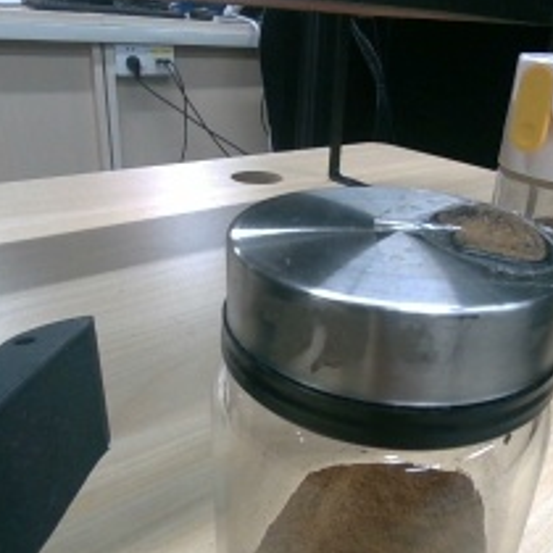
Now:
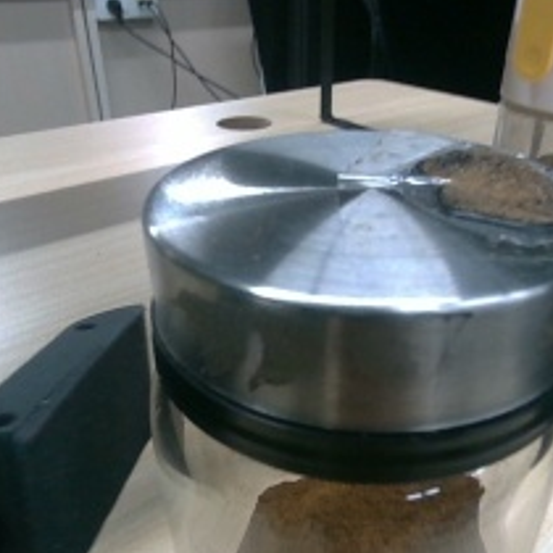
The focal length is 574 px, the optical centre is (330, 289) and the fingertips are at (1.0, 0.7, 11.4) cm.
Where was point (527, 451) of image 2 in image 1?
[519, 428]
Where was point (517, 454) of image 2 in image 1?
[510, 429]
